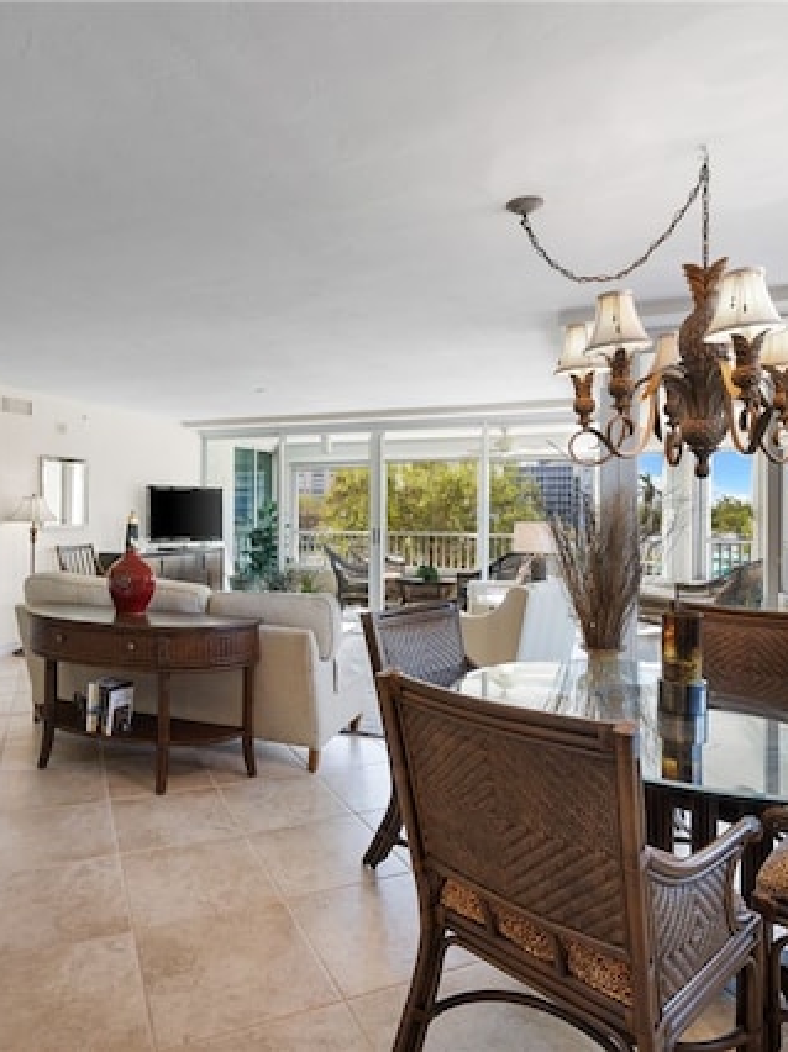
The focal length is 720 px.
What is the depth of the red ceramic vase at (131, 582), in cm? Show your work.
Endpoints: (132, 547), (132, 617)
True span ≈ 35.5 cm
Span in the image = 617 − 547 = 70 px
Depth = focal length × true span / span in the image = 720 × 35.5 / 70 = 365.1 cm
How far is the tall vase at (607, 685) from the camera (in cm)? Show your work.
Endpoints: (611, 651), (611, 719)
True span ≈ 23.8 cm
Span in the image = 719 − 651 = 68 px
Depth = focal length × true span / span in the image = 720 × 23.8 / 68 = 252.0 cm
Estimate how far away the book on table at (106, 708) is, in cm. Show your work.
Endpoints: (109, 678), (109, 737)
True span ≈ 29.8 cm
Span in the image = 737 − 678 = 59 px
Depth = focal length × true span / span in the image = 720 × 29.8 / 59 = 363.7 cm
